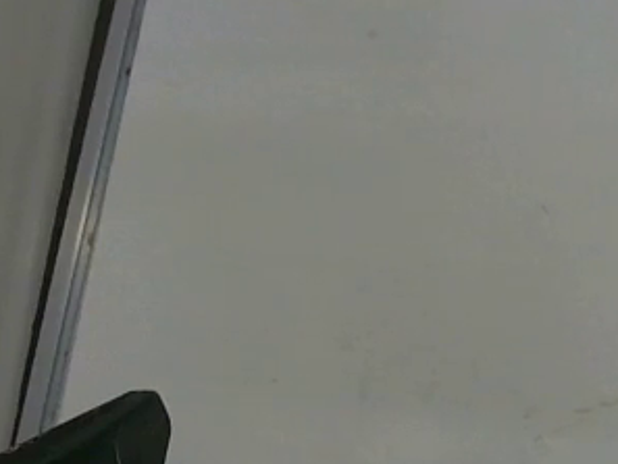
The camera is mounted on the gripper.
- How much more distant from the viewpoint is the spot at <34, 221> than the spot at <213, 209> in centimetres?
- roughly 9.9 cm
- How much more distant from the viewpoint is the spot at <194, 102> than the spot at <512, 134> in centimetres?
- roughly 5.1 cm
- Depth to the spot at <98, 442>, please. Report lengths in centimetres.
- roughly 12.7 cm
